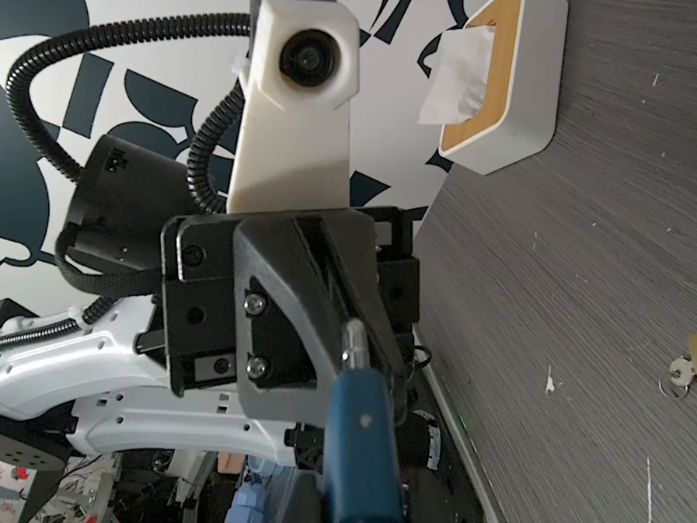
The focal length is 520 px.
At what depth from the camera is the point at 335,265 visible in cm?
17.2

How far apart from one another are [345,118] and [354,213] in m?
0.033

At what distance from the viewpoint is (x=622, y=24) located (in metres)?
0.451

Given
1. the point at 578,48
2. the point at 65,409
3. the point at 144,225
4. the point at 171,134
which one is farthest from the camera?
the point at 171,134

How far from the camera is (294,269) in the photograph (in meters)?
0.165

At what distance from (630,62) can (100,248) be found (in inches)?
17.11

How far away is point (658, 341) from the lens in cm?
34.8

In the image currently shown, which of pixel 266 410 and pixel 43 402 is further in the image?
pixel 43 402

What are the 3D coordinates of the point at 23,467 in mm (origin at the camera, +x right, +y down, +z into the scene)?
(-256, 149, 441)

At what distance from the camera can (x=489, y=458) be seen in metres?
0.467

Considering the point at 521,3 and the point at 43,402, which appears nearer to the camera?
the point at 43,402

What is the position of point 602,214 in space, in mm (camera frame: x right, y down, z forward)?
(209, -37, 421)

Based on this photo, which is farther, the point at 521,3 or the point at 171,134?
the point at 171,134

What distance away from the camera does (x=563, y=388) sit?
0.412 meters

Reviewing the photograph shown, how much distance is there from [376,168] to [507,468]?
419mm

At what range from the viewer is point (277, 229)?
0.590 feet

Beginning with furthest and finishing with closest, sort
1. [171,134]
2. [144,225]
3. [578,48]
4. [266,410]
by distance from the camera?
[171,134] → [578,48] → [144,225] → [266,410]

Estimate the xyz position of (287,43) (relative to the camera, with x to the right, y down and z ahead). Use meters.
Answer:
(-0.021, -0.069, 0.169)

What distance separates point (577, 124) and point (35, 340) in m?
0.485

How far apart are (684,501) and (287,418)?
26.5 centimetres

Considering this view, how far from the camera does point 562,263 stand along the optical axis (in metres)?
0.448

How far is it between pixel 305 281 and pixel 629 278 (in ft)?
1.024

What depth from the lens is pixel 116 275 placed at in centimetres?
26.3
